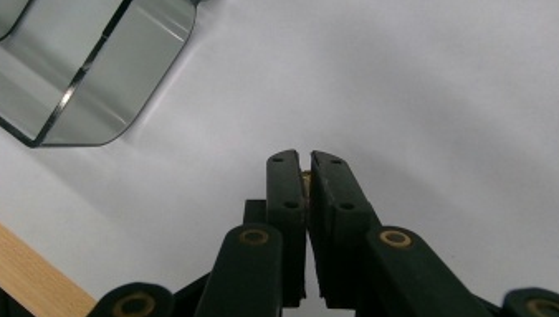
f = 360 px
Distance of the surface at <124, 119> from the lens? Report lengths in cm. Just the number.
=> 13.7
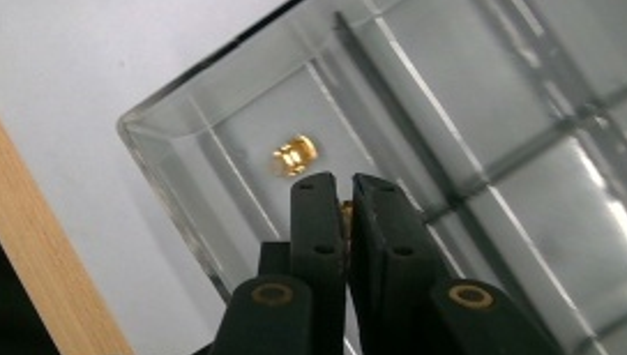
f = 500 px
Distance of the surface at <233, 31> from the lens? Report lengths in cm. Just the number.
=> 15.8
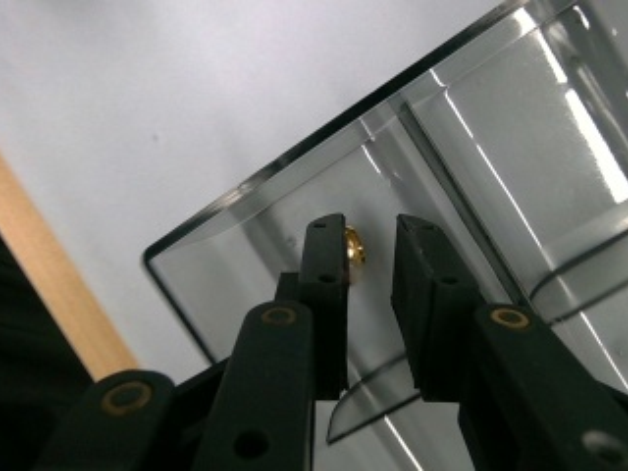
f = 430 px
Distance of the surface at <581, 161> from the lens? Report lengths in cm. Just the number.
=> 11.0
